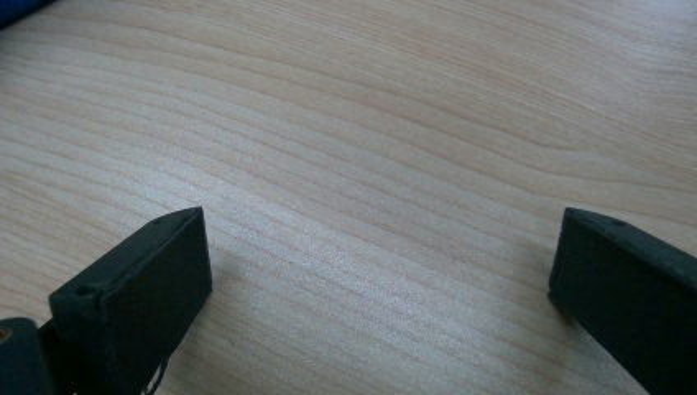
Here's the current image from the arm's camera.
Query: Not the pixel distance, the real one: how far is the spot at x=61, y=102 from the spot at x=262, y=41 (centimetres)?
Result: 7.4cm.
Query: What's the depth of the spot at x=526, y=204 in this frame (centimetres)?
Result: 10.8cm.
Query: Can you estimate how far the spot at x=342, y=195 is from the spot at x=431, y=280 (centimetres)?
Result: 3.6cm.
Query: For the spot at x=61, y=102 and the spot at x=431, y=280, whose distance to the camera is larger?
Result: The spot at x=61, y=102.
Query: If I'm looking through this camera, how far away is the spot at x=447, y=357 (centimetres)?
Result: 9.0cm.
